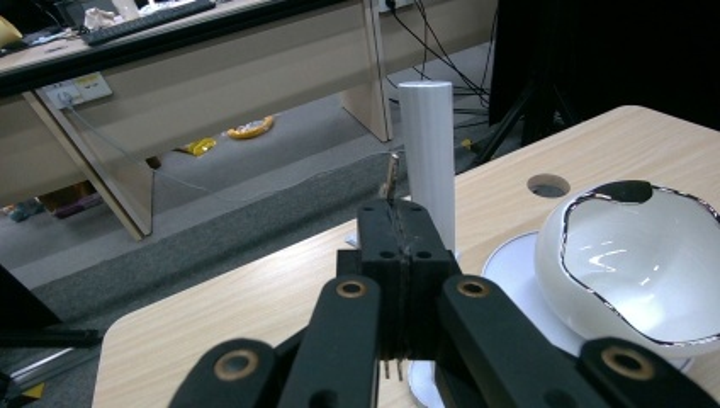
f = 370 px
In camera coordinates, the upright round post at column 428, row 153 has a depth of 14 centimeters.
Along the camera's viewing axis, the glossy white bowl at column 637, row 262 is 31 centimeters out.
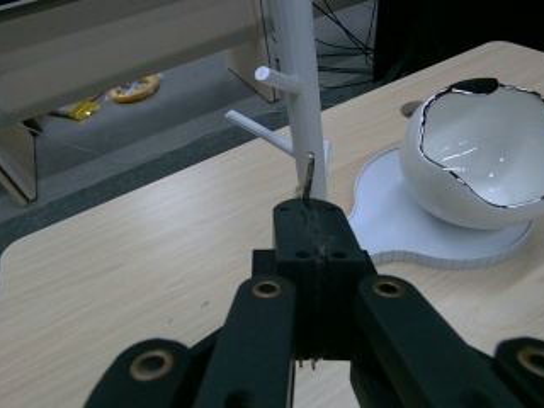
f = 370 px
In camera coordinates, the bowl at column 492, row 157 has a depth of 36 centimeters.
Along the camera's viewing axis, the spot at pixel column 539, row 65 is 55 centimeters out.
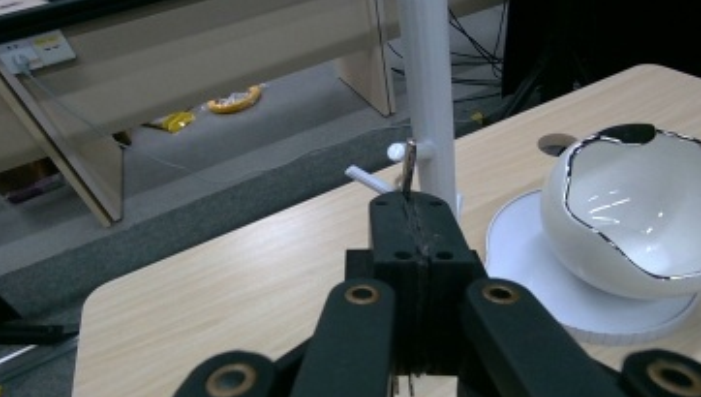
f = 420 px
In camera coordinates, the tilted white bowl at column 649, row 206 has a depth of 34 centimeters.
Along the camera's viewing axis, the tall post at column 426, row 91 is 18 centimeters out.
